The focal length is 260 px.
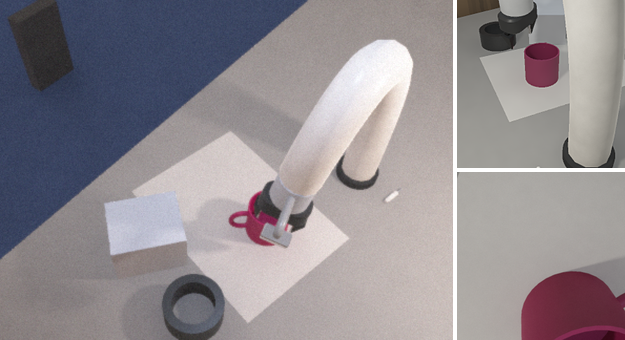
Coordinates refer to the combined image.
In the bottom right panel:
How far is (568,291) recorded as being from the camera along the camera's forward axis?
0.183 m

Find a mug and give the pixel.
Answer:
(585,311)

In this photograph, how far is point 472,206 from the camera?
0.190 m

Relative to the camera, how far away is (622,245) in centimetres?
20.9

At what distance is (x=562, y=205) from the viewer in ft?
0.639

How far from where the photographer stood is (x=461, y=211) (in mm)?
191

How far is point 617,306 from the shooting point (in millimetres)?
176

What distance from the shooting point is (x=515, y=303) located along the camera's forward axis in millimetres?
220

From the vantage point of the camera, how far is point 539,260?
20.8 cm
